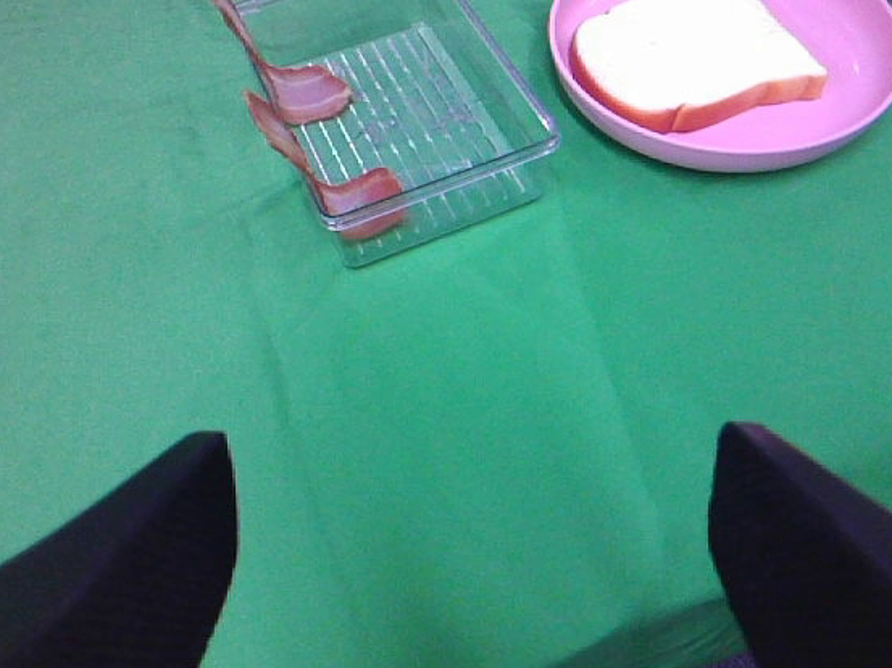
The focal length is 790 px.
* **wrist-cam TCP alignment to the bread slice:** right by 5.2in, then up by 0.9in
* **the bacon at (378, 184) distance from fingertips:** 13.6in
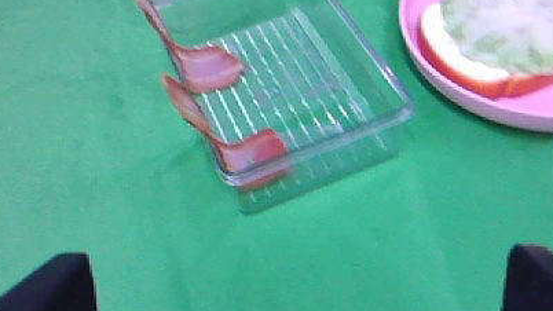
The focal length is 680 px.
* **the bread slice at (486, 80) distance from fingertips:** 15.3in
